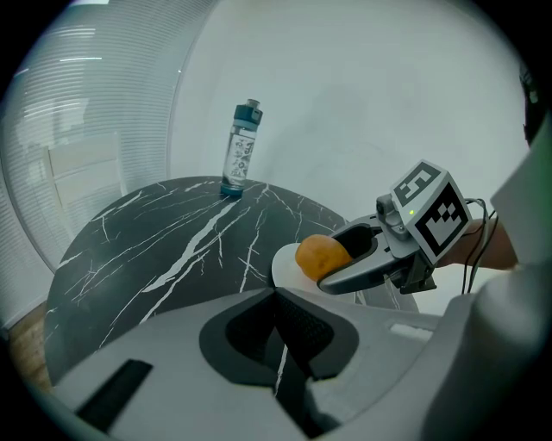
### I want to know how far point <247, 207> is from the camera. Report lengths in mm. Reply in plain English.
Somewhere near 347mm.

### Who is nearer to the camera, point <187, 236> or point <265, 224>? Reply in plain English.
Closer: point <187, 236>

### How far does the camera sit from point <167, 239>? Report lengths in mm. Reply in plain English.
It's 176mm away.

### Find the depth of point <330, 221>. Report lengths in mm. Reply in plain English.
444mm.

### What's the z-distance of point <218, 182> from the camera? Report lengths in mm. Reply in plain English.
Looks like 433mm.

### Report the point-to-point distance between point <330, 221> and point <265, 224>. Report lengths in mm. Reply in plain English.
The distance is about 263mm.

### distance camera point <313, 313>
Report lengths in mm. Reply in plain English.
I'd say 63mm.

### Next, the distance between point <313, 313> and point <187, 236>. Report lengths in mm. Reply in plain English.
221mm

